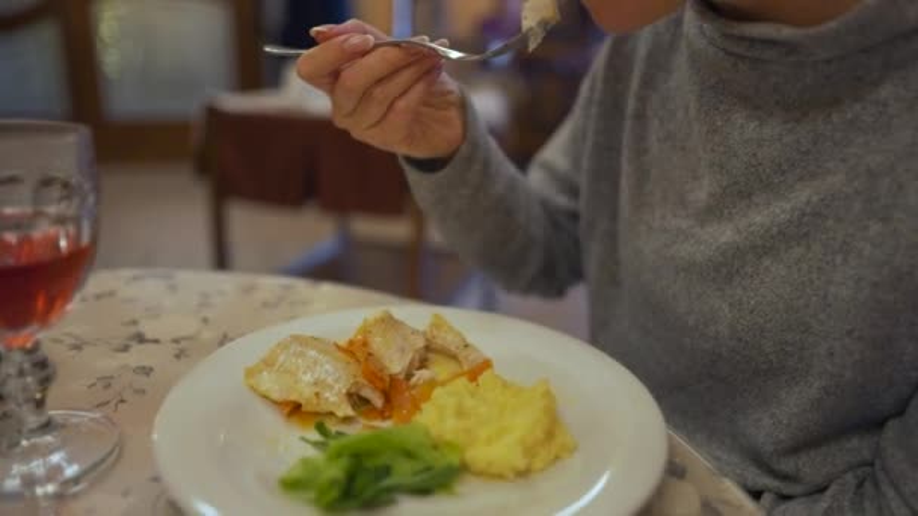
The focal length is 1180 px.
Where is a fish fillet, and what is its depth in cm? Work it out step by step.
Location: (311, 376)
Endpoints: (248, 367), (382, 396)
Size in pixels = √((382 - 248)² + (396 - 367)²) = 137 px
Actual size ≈ 7.3 cm
Distance from the camera = focal length · actual size / size in pixels = 1180 · 7.3 / 137 = 62.9 cm
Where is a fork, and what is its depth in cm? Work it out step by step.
Location: (446, 52)
Endpoints: (268, 52), (545, 33)
Size in pixels = √((545 - 268)² + (52 - 33)²) = 278 px
Actual size ≈ 18.4 cm
Distance from the camera = focal length · actual size / size in pixels = 1180 · 18.4 / 278 = 78.1 cm
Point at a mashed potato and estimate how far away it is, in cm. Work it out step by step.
Location: (499, 424)
Endpoints: (425, 405), (576, 445)
Size in pixels = √((576 - 425)² + (445 - 405)²) = 156 px
Actual size ≈ 7.8 cm
Distance from the camera = focal length · actual size / size in pixels = 1180 · 7.8 / 156 = 59.0 cm
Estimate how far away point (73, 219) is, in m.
0.584
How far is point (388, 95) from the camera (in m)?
0.749
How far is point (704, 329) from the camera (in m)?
0.759
